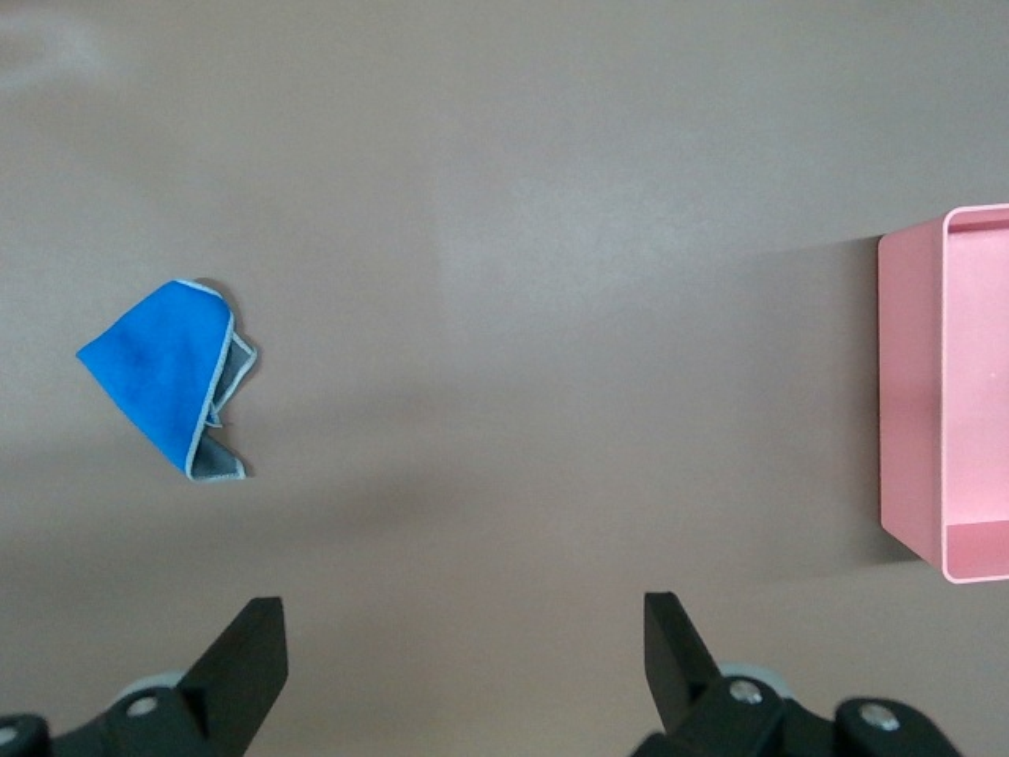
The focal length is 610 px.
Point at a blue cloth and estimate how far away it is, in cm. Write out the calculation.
Pixel: (169, 361)
Edges: (142, 429), (248, 344)
Size in the image = sqrt((248 - 142)**2 + (429 - 344)**2) = 136 px
Actual size ~ 13.0 cm
Distance = focal length * actual size / size in the image = 610 * 13.0 / 136 = 58.3 cm
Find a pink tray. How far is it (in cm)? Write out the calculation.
Pixel: (943, 267)
Edges: (943, 218), (943, 573)
Size in the image = 573 - 218 = 355 px
Actual size ~ 30.4 cm
Distance = focal length * actual size / size in the image = 610 * 30.4 / 355 = 52.2 cm
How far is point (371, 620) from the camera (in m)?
0.63
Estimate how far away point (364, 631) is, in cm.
63.0
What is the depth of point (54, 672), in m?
0.63
